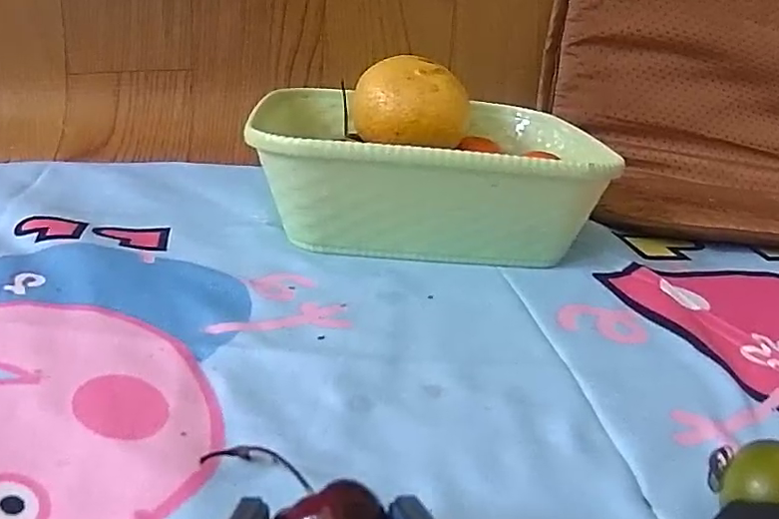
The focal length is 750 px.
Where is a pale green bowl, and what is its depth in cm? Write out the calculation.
Location: (350, 199)
Edges: (261, 164), (602, 195)
Apparent size = √((602 − 261)² + (195 − 164)²) = 342 px
Real size ≈ 15.2 cm
Depth = focal length × real size / apparent size = 750 × 15.2 / 342 = 33.3 cm
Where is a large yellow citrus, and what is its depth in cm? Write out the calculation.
Location: (411, 100)
Edges: (352, 96), (469, 104)
Apparent size = √((469 − 352)² + (104 − 96)²) = 117 px
Real size ≈ 6.6 cm
Depth = focal length × real size / apparent size = 750 × 6.6 / 117 = 42.3 cm
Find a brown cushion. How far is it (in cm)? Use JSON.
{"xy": [744, 59], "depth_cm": 48.2}
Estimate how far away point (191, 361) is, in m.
0.248
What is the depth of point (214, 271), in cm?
30.8
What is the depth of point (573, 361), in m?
0.262
